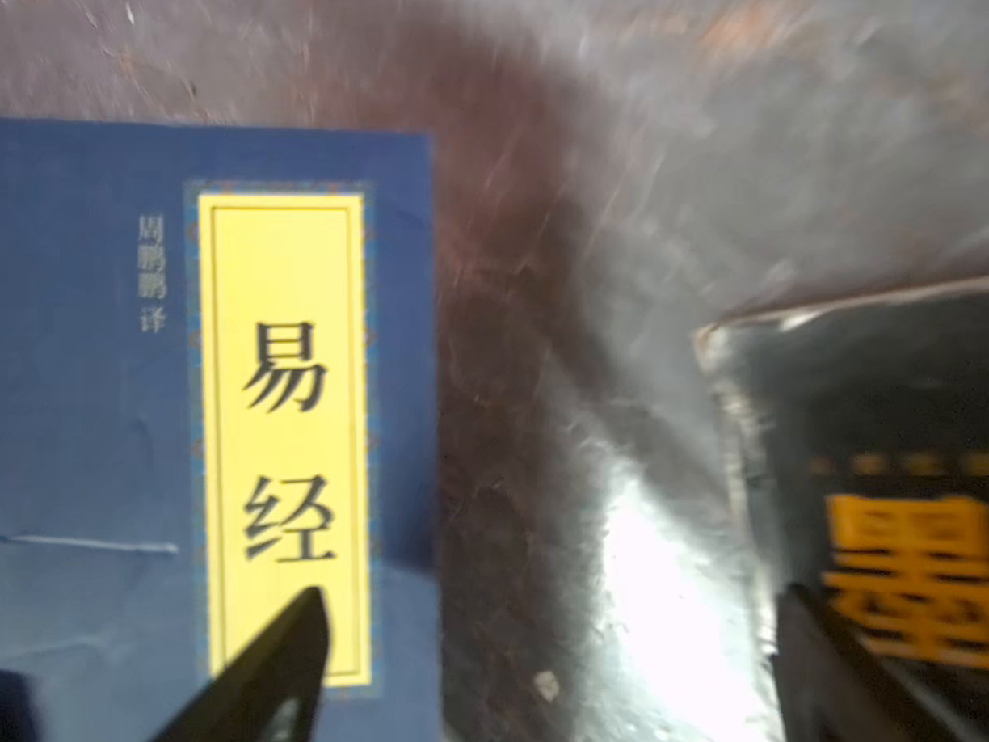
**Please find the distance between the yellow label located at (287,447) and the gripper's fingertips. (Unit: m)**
0.056 m.

